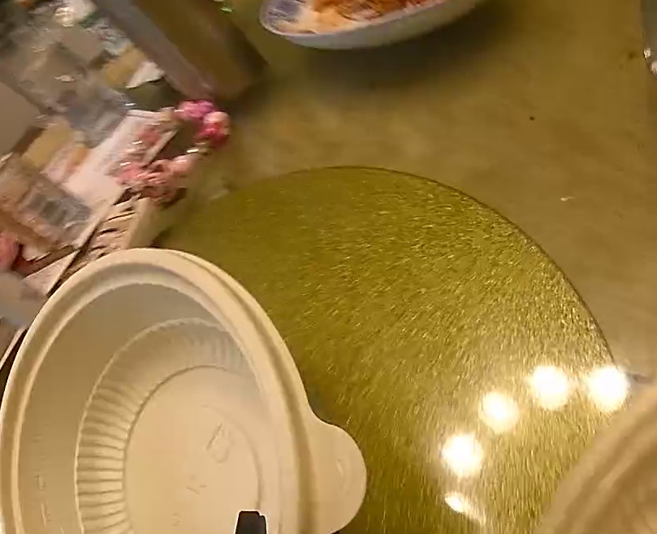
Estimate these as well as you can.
How much distance separates the camera from the white ribbed bowl seen at column 154, row 440? Answer in cm. Answer: 17.1 centimeters
Seen from the camera, which is farther off, the spot at column 138, row 241 or the spot at column 223, row 459? Answer: the spot at column 138, row 241
How much distance separates the camera from the spot at column 235, row 243? Answer in cm. Answer: 26.3 centimeters
Quick one: the spot at column 314, row 527 nearer the lens than the spot at column 71, row 337? Return a boolean. Answer: true
Give the depth of the spot at column 530, row 416 relative to the camera. Answer in cm. Answer: 15.6 centimeters
what depth is the spot at column 468, row 454 at
Answer in cm. Answer: 15.8 centimeters
